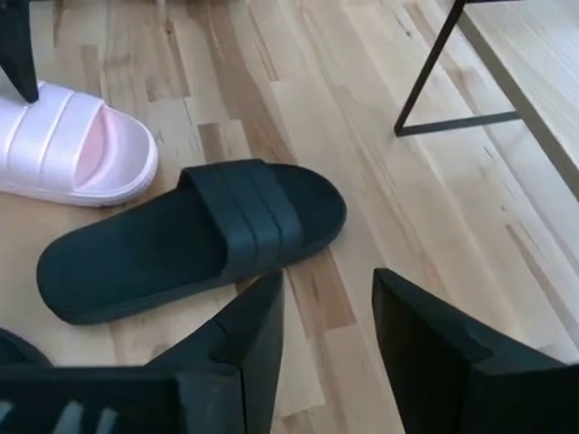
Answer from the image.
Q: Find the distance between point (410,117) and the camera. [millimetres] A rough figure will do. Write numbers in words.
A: four hundred thirty-nine millimetres
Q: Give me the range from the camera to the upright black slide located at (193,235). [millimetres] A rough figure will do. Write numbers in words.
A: three hundred six millimetres
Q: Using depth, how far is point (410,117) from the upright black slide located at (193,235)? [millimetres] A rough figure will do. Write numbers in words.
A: two hundred eighty-one millimetres
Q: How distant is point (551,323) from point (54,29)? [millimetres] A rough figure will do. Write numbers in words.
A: five hundred ninety-four millimetres
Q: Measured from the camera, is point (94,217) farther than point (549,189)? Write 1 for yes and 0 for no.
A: 0
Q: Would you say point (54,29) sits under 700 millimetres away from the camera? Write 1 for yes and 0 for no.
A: 1
